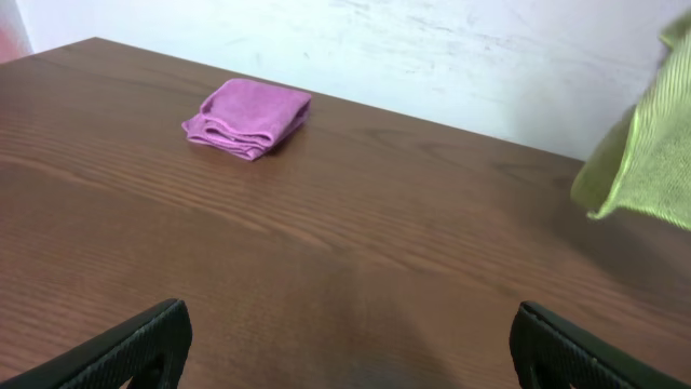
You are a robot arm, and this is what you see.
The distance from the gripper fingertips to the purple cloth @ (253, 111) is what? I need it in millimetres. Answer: Estimated at 392 mm.
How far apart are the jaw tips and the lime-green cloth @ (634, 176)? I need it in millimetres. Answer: Around 261 mm to the lime-green cloth @ (634, 176).
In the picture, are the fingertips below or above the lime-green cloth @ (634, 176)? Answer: In the picture, the fingertips are below the lime-green cloth @ (634, 176).
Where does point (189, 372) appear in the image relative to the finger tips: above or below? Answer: In the image, point (189, 372) is below the finger tips.
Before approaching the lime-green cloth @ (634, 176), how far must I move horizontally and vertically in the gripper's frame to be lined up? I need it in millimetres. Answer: Go 205 mm right and 25 mm down.
